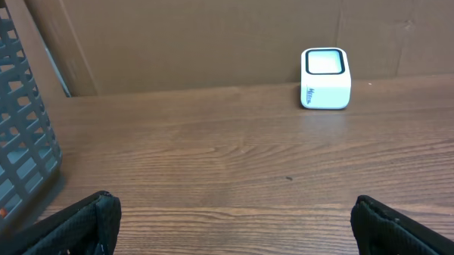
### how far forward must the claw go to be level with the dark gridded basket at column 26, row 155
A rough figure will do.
0.16 m.

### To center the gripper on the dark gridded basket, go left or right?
Left.

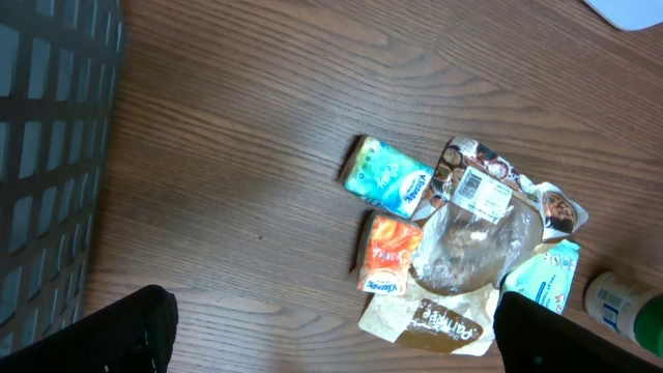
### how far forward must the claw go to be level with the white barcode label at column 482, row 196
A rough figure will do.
0.22 m.

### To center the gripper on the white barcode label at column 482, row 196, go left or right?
Right.

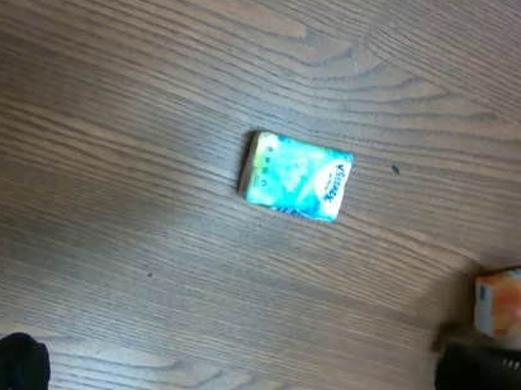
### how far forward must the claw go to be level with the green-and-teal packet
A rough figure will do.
0.21 m.

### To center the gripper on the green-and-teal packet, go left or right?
Right.

